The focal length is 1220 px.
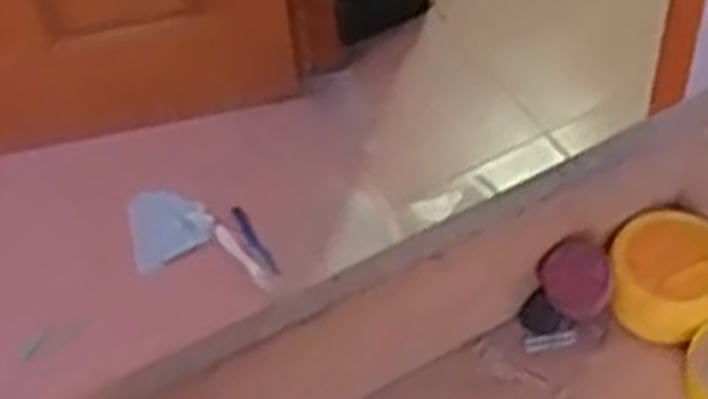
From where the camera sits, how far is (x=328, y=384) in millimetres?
643

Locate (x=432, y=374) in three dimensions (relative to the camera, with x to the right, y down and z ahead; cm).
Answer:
(4.3, 9.6, 66.2)

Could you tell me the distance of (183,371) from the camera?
561mm

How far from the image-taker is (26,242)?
1.978 meters

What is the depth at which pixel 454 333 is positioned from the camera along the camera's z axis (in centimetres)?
66.2

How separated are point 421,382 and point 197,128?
1403 mm

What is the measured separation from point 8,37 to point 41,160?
0.213 m

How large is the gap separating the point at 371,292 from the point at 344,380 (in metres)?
0.067

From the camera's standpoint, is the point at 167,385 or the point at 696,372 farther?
the point at 696,372

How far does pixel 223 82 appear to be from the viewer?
2.154 meters

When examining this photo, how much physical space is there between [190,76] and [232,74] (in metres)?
0.072

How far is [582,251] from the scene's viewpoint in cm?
65.8

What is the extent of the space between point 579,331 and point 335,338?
152 mm

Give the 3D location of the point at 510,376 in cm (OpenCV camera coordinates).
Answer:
(8.6, 9.7, 66.4)

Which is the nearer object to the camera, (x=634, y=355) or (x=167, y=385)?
(x=167, y=385)

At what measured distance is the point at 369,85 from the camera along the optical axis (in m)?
2.210

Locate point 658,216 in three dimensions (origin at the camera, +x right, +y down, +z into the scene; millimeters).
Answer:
(171, 10, 678)

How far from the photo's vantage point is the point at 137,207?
1.914m

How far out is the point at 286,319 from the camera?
1.897ft

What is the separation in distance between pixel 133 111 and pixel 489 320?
1574 mm

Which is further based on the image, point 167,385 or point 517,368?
point 517,368
